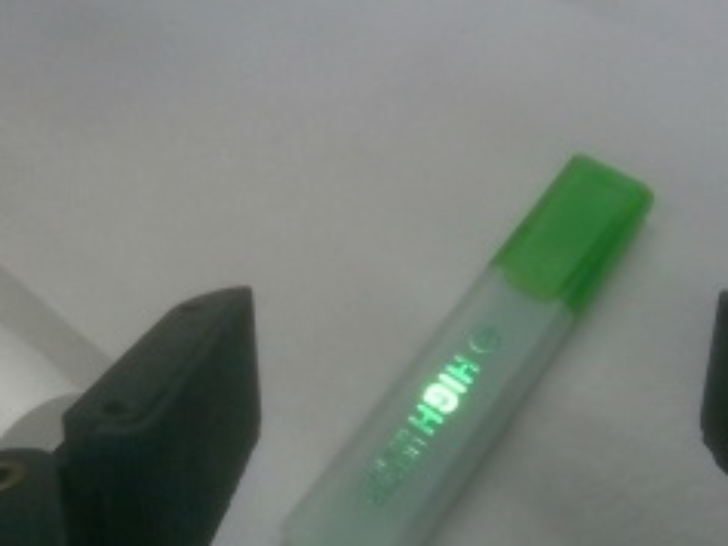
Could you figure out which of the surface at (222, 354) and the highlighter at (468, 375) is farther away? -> the highlighter at (468, 375)
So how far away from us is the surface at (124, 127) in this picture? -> ~211 millimetres
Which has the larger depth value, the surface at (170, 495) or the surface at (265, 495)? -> the surface at (265, 495)
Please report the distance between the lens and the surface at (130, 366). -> ~79 millimetres
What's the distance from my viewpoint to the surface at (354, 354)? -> ~163 millimetres
